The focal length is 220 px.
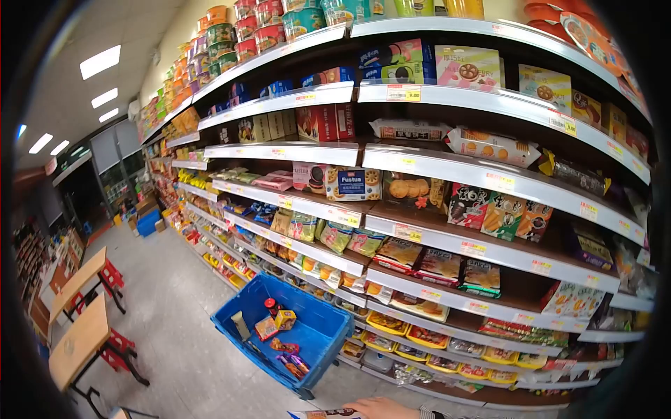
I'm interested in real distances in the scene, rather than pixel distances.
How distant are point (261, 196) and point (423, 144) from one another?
591 millimetres

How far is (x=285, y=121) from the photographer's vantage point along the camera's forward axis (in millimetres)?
768

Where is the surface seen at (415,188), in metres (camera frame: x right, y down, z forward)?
(0.209, -0.074, 0.539)

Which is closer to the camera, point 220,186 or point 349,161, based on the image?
point 349,161

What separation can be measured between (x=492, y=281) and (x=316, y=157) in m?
0.642

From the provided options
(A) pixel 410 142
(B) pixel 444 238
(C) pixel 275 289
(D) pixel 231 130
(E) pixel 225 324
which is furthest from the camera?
(C) pixel 275 289

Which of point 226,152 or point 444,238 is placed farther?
point 226,152

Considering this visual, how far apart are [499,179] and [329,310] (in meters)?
0.829

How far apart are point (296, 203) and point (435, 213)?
1.399 ft

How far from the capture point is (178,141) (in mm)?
1075

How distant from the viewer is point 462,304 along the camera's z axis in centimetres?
50.9

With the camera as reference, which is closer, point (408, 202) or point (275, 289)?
point (408, 202)

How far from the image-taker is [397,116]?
0.655 metres

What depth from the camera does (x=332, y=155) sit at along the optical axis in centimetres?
60.4

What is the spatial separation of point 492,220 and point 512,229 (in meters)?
0.060

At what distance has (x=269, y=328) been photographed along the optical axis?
103.7 centimetres

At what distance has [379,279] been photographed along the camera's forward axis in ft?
2.156

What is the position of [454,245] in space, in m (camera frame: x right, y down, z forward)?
(0.279, 0.068, 0.452)

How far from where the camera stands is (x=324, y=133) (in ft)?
1.934

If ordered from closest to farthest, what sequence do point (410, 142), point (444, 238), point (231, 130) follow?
1. point (444, 238)
2. point (410, 142)
3. point (231, 130)

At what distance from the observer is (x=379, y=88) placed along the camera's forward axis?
0.376m

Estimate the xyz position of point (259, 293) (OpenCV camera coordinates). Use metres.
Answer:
(-0.430, 0.425, 1.089)

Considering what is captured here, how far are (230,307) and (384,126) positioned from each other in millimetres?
1066
